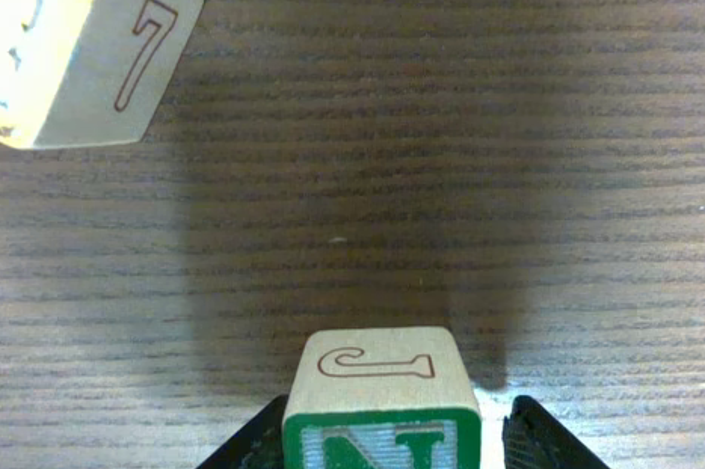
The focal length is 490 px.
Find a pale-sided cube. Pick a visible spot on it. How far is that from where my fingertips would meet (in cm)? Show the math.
Where the fingertips would meet: pixel (394, 424), depth ≈ 9.5 cm
Pale-sided cube: pixel (381, 430), depth ≈ 7.2 cm
Ahead = object depth - fingertip depth = 7.2 - 9.5 = -2.3 cm
Right of the fingertips ≈ -0.2 cm
Down from the fingertips ≈ -0.7 cm
Distance = √(ahead² + right² + down²) = √((-2.3)² + (-0.2)² + (-0.7)²) = 2.4 cm
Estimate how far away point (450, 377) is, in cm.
8.0
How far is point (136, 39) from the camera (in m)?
0.07
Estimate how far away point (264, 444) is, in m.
0.07
